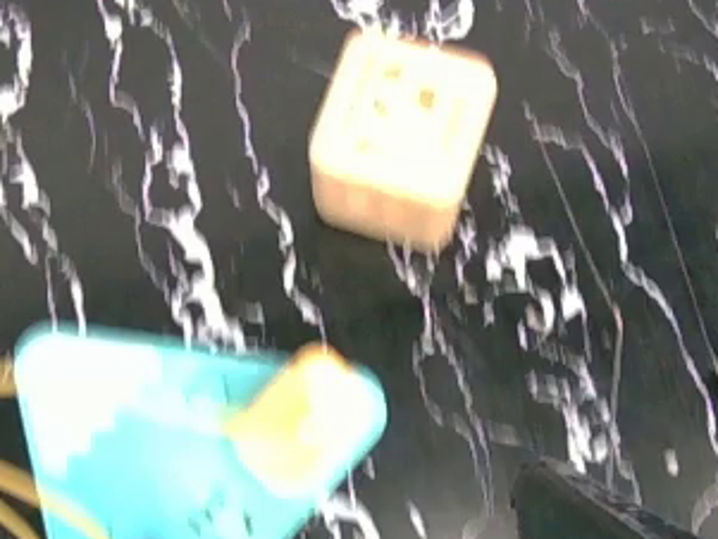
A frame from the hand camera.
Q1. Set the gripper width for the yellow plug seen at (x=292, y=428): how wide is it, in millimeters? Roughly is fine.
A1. 30 mm

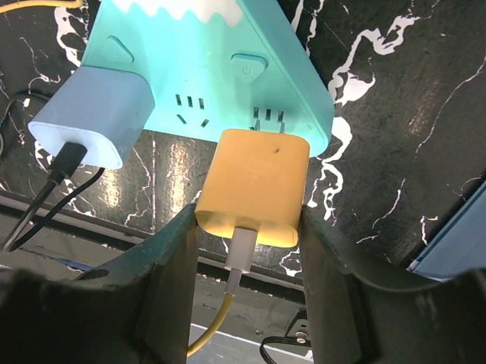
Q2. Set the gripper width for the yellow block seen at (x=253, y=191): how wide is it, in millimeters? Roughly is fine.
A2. 40 mm

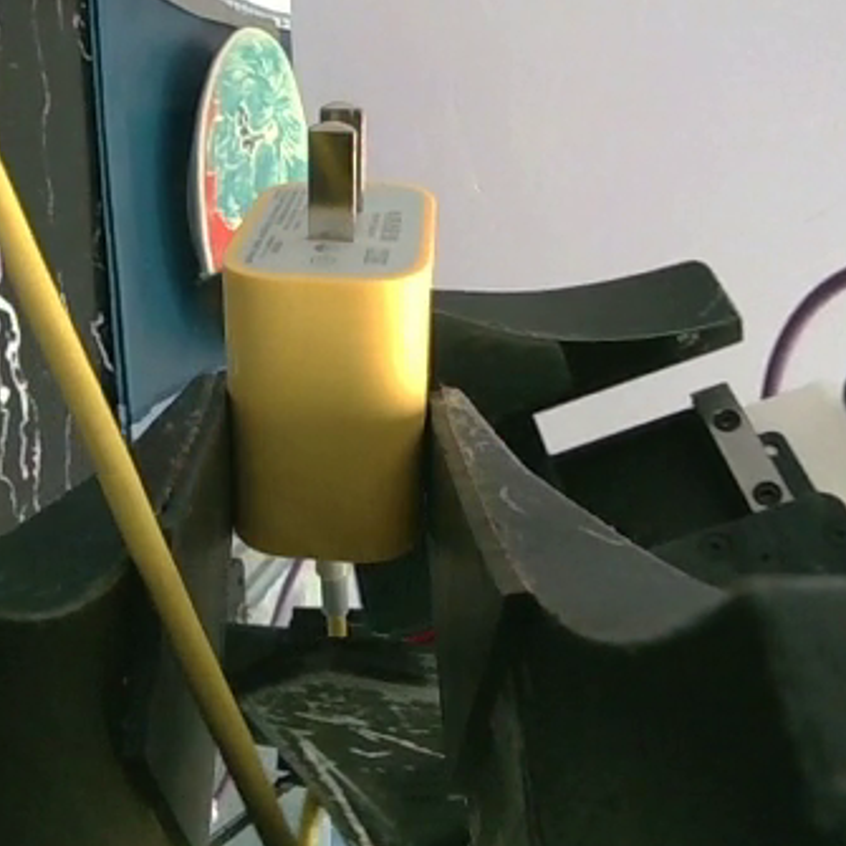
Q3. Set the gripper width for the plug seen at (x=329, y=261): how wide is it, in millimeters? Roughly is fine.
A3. 26 mm

